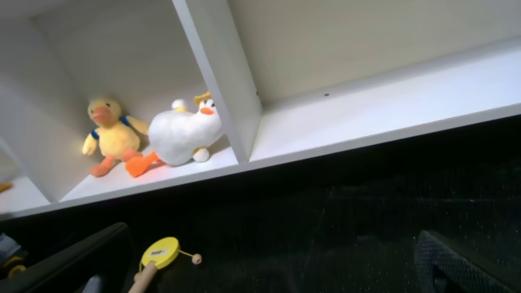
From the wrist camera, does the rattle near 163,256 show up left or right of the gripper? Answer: Left
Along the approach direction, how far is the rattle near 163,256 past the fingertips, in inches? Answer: Approx. 6.3 inches
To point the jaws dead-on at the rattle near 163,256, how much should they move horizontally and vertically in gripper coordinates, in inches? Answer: 5.0 inches left, then 8.3 inches down
